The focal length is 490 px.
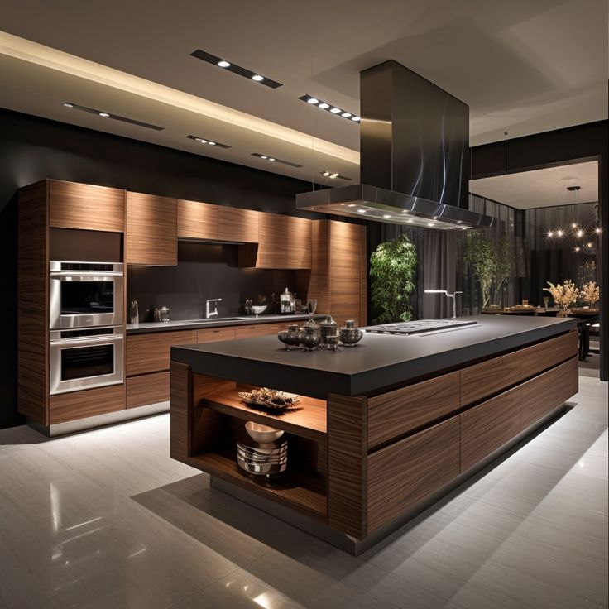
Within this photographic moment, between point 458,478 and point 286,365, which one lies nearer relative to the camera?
point 286,365

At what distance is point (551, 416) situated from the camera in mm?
4512

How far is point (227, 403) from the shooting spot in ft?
9.15

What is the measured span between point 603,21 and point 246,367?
3034 mm

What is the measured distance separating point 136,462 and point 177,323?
77.1 inches

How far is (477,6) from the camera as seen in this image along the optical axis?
2.84m

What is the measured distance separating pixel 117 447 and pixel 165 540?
1615 millimetres

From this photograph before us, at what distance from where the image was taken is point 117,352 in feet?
14.4

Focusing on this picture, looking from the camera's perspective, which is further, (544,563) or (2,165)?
(2,165)

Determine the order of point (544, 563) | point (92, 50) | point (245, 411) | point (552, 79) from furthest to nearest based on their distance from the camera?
1. point (552, 79)
2. point (92, 50)
3. point (245, 411)
4. point (544, 563)

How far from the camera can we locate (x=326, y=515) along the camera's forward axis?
224 cm

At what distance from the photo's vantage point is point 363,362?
7.66 ft

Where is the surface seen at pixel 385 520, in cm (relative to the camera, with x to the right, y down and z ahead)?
(37, 99, 224)

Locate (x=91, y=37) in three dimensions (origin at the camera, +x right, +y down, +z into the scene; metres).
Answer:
(-1.36, -1.70, 3.11)

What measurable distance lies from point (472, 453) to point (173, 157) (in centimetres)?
435

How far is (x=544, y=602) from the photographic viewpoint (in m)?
1.89

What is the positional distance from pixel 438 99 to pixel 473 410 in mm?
2564

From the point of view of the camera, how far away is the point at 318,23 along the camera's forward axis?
9.80 feet

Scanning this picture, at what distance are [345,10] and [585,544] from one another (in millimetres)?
3107

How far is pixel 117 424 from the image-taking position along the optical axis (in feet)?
14.6

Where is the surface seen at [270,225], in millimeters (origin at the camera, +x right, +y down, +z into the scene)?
(-430, -990, 6121)

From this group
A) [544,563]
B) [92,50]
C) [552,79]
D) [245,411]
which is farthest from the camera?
[552,79]

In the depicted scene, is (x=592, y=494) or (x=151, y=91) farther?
(x=151, y=91)
